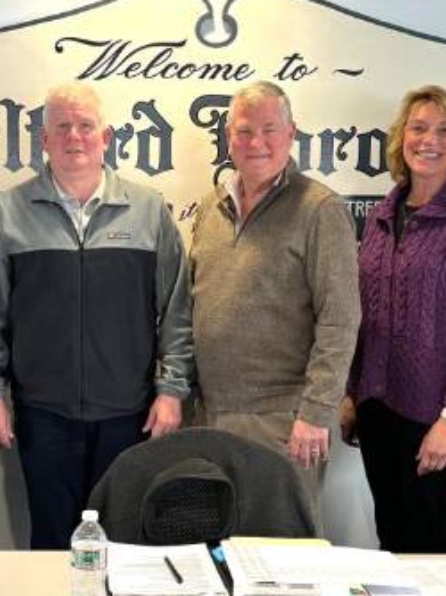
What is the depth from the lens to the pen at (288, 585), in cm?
185.0
